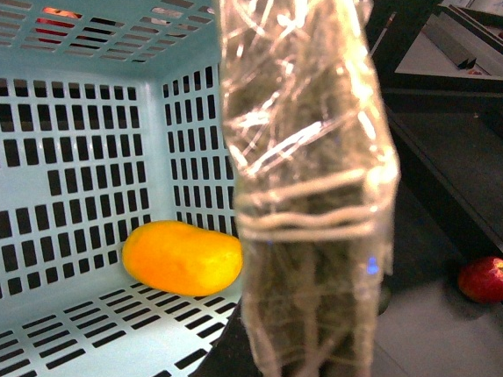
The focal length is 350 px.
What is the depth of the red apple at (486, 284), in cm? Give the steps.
True size ≈ 9.0 cm
Endpoints: (486, 256), (486, 303)
Apparent size = 303 − 256 = 47 px
Distance from the camera = focal length × true size ÷ apparent size = 350 × 9.0 ÷ 47 = 67.0 cm
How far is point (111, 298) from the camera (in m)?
0.303
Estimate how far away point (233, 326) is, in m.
0.075
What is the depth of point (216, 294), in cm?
29.5
